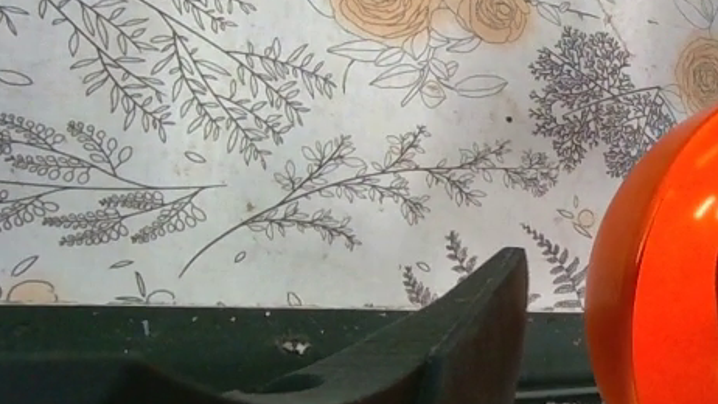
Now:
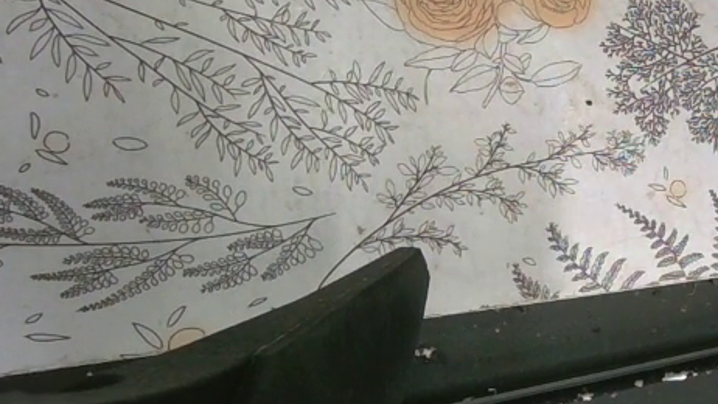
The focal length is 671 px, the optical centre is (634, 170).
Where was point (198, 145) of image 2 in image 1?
[89, 92]
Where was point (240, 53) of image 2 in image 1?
[155, 8]
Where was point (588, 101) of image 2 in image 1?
[508, 118]
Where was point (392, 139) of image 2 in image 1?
[301, 121]
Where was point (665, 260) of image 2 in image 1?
[563, 287]
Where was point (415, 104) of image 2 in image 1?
[331, 91]
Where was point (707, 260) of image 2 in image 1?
hidden
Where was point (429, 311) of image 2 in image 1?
[308, 302]
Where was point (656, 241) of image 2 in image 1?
[556, 267]
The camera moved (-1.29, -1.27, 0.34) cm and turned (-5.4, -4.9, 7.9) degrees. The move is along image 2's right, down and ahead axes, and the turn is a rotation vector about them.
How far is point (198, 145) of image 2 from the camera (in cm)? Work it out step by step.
Same point in image 1: (89, 92)
Lens distortion: too large to triangulate
Depth ≈ 19.9 cm
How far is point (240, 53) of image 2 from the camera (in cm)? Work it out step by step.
Same point in image 1: (155, 8)
Lens distortion: small
With the camera's turn undone = (155, 8) rotated by (5.4, 4.9, -7.9) degrees = (207, 13)
Parallax in y = 13 − 53 = -40 px
Pixels from centre = 13 − 170 = -157 px
Depth = (focal length × move down − pixels from centre × move ahead) ÷ parallax = (671 × (-1.27) − (-157) × 0.34) ÷ (-40) = (-852.17 − (-53.38)) ÷ (-40) = -798.79 ÷ (-40) = 20.0 cm
